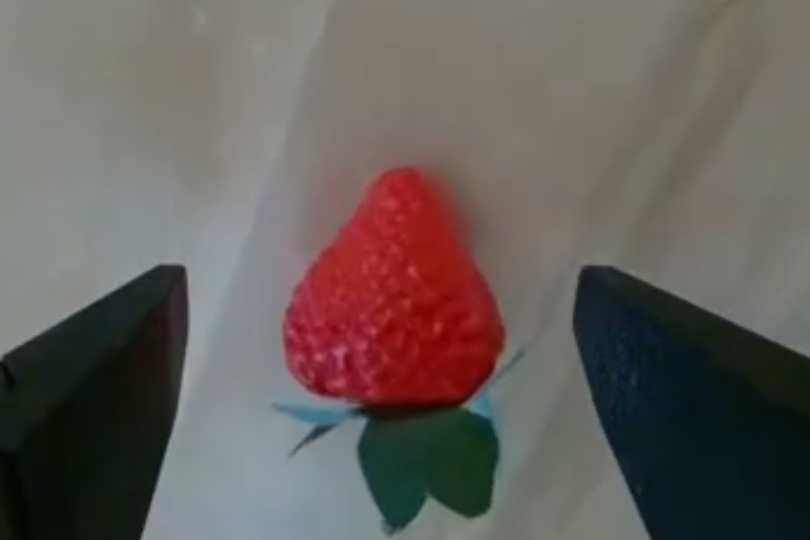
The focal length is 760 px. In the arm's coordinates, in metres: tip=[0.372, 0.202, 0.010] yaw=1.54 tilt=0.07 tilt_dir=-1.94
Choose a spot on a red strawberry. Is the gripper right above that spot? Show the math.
Red strawberry: at (393, 297)
Where the gripper would land: (400, 306)
Gap right in the picture: about -0.001 m
Gap up in the picture: about 0.005 m
Picture right, in the arm's axes = (cos(yaw), sin(yaw)) = (cos(1.54), sin(1.54)) = (0.031, 1.000)
Picture up, in the arm's axes = (-sin(yaw), cos(yaw)) = (-1.000, 0.031)
Move = gap right * picture right + gap up * picture up = -0.001 * (0.031, 1.000) + 0.005 * (-1.000, 0.031) = (-0.005, -0.001) m
Goal = tip + move = (0.372, 0.202) + (-0.005, -0.001) = (0.367, 0.201) m
Distance to move = sqrt((-0.005)^2 + (-0.001)^2) = 0.005 m
Lined up (within 0.02 m)? 0.005 < 0.02, so yes
